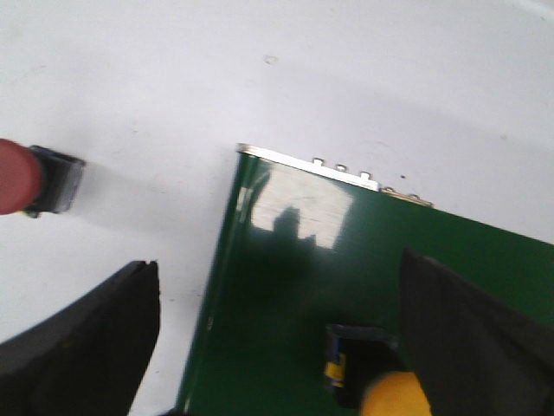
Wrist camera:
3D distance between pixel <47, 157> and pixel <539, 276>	28.7 cm
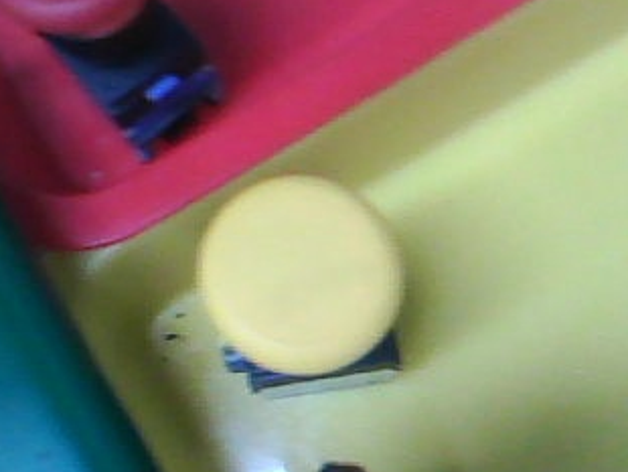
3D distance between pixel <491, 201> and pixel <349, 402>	6.5 cm
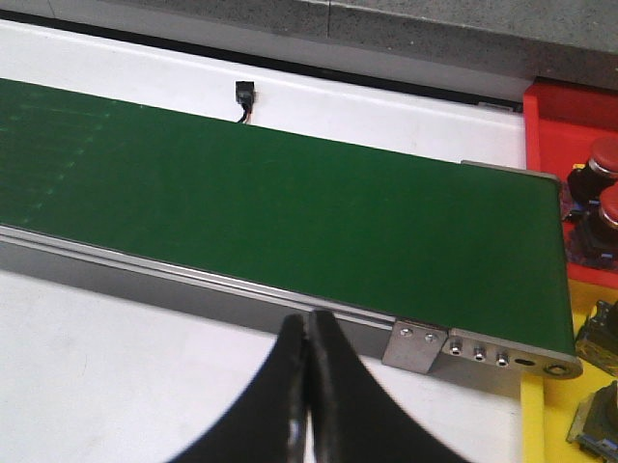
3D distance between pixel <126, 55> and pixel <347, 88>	27.3 cm
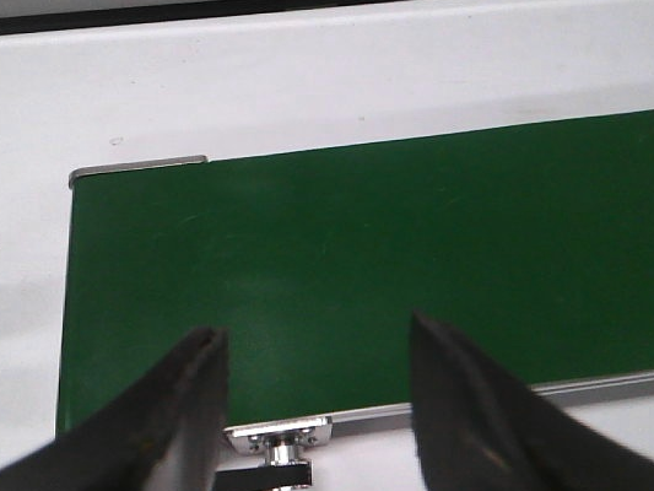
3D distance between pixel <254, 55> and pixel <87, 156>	14.9 cm
